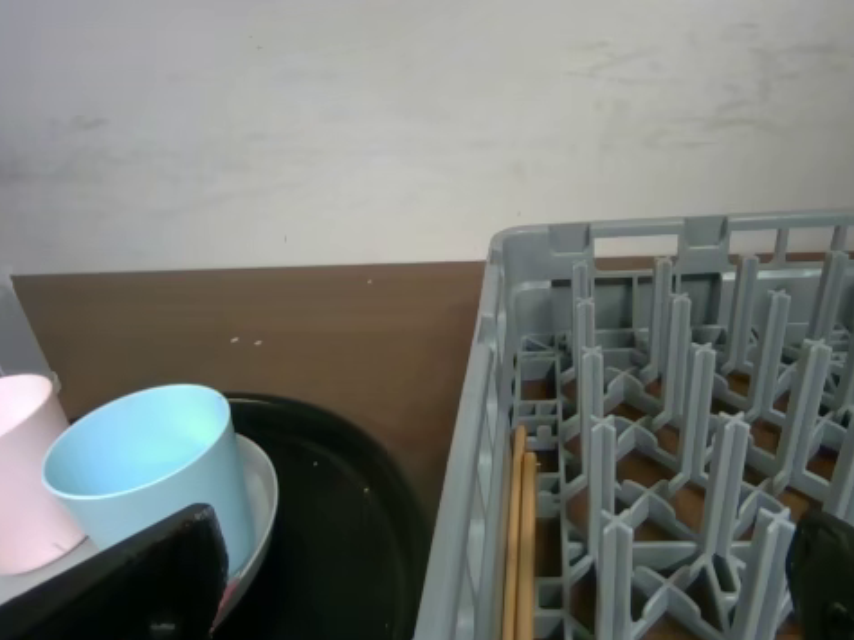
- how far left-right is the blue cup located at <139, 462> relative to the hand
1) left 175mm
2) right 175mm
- 1
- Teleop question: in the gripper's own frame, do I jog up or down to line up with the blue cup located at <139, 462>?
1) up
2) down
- 2
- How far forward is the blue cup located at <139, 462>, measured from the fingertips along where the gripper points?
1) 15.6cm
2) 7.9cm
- 1
